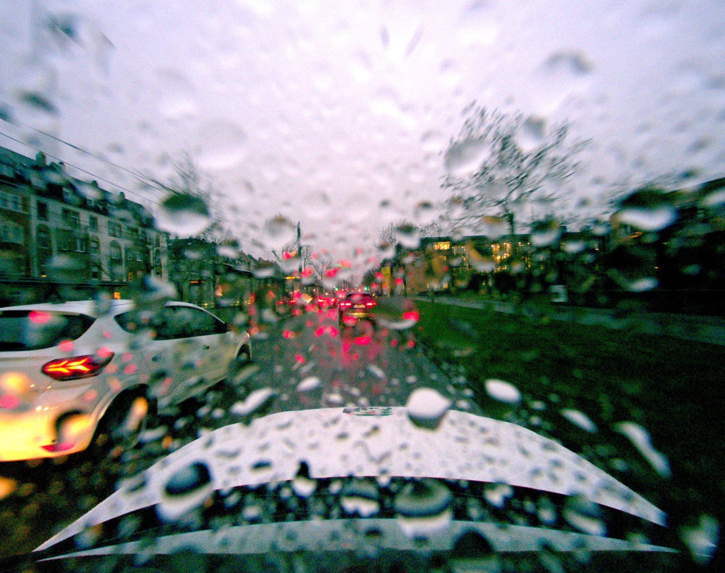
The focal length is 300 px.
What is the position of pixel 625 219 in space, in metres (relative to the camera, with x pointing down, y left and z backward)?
(-3.93, -15.80, -18.23)

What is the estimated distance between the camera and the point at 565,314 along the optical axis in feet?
41.7

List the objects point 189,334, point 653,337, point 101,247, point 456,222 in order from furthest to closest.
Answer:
point 101,247 > point 456,222 > point 653,337 > point 189,334

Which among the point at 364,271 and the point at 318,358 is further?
the point at 364,271

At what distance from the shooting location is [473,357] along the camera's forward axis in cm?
603

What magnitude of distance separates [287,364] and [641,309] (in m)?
14.6

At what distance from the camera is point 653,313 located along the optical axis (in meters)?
11.2

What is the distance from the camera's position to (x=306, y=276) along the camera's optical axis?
35.8 m

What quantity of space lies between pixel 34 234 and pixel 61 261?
13.0 feet

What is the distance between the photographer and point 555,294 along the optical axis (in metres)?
15.4

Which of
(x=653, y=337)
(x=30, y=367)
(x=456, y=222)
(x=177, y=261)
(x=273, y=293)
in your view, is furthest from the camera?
(x=177, y=261)

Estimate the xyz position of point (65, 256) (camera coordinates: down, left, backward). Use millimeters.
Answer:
(-3790, 37829, -38759)

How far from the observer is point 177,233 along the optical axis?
26.3m

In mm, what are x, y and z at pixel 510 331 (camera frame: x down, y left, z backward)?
(1321, -4388, -8967)

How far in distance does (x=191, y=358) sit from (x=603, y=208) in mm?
22953

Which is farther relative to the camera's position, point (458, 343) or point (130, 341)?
point (458, 343)

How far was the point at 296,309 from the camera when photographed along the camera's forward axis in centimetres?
2526

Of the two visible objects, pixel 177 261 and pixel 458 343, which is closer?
pixel 458 343

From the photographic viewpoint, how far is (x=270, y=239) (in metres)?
24.2

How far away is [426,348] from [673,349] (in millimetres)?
4686

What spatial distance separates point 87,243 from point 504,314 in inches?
2068

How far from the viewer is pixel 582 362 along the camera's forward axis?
529 centimetres

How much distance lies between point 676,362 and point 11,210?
52.8 m
